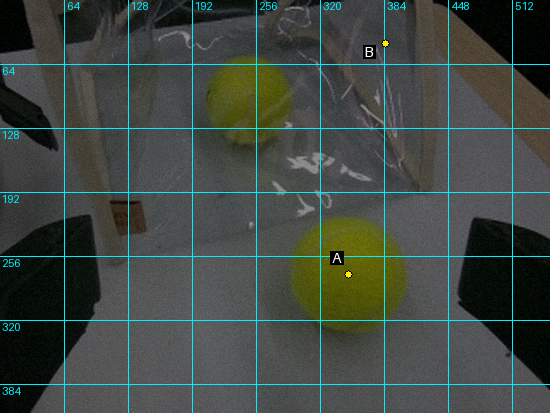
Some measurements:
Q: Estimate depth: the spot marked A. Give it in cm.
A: 19.7 centimeters
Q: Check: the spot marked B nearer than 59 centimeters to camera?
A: yep
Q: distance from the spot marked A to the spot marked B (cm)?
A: 20.1 centimeters
